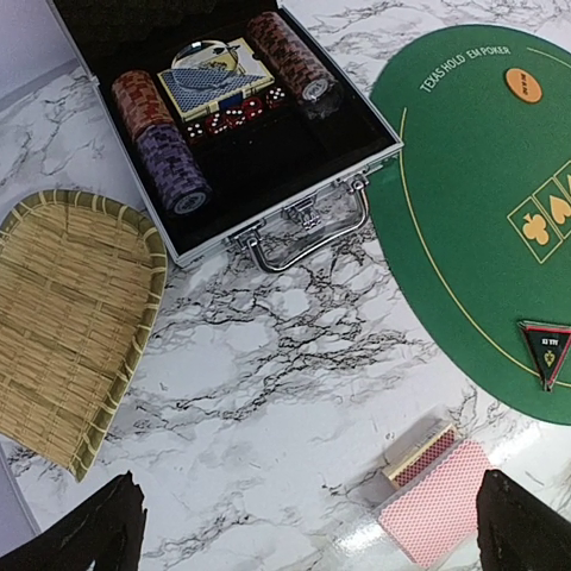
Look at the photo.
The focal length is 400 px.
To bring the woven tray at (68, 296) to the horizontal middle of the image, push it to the right.
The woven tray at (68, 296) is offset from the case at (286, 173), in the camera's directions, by 17.8 centimetres left, 10.1 centimetres down and 2.8 centimetres back.
